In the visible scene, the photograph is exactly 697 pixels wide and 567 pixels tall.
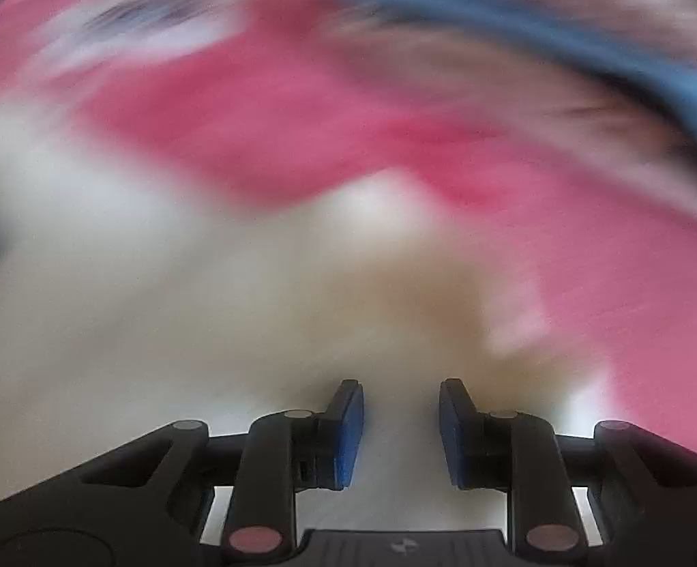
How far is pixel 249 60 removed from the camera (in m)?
0.315

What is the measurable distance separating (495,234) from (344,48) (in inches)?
6.61

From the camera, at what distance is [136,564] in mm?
52

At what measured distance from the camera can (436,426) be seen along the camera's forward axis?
0.480ft

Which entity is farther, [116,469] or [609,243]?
[609,243]

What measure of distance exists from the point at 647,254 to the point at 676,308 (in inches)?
1.37

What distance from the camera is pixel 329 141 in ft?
0.860

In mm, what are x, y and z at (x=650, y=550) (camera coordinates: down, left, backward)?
(34, -37, -49)

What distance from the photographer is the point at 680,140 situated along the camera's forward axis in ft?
0.672

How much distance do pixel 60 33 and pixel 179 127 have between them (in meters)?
0.231

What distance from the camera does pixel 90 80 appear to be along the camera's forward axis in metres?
0.298

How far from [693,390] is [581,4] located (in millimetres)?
180

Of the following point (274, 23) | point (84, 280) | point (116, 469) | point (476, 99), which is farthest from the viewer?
point (274, 23)

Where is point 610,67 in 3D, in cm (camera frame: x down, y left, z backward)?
(-10.4, -12.3, -20.6)

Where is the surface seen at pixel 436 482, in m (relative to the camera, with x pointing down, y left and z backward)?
(0.056, -0.024, -0.135)

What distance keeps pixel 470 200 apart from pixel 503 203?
1.7 cm

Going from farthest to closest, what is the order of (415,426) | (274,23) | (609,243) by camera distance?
(274,23) → (609,243) → (415,426)

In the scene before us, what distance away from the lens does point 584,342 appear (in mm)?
186

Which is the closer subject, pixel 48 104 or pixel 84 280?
pixel 84 280

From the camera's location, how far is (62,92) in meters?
0.288

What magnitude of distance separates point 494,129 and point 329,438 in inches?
9.11

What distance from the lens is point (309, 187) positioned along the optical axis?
9.35 inches

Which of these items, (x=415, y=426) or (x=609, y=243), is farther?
(x=609, y=243)
